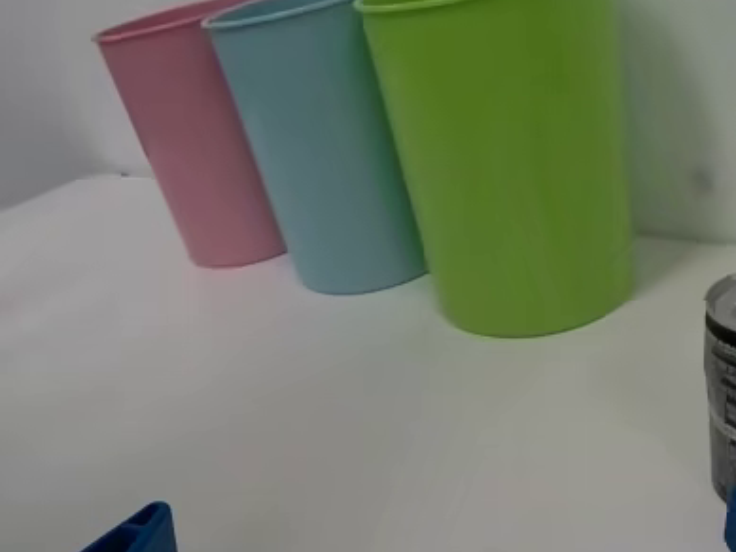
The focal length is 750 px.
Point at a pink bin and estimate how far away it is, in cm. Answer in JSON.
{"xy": [171, 84], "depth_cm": 62.3}
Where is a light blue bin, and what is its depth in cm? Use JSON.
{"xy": [303, 84], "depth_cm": 52.4}
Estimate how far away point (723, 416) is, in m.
0.32
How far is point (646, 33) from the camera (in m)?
0.52
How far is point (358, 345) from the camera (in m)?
0.54
